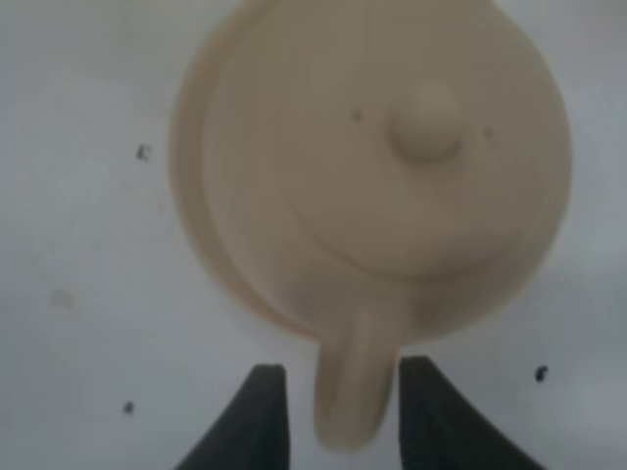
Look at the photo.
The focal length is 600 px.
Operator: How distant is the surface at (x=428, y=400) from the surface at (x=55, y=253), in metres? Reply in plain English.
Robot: The distance separating the surface at (x=55, y=253) and the surface at (x=428, y=400) is roughly 0.129 meters.
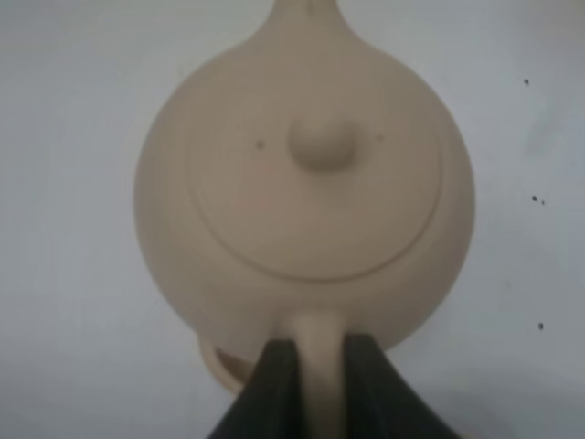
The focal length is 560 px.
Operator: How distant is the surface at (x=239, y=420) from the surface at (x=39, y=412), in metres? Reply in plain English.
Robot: The distance separating the surface at (x=39, y=412) and the surface at (x=239, y=420) is roughly 0.208 meters.
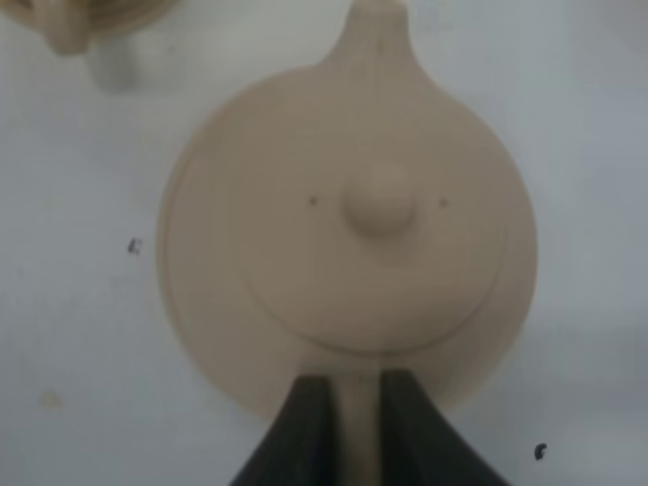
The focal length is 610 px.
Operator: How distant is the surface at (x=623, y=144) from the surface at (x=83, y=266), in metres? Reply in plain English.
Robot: The distance separating the surface at (x=83, y=266) and the surface at (x=623, y=144) is roughly 0.184 meters.
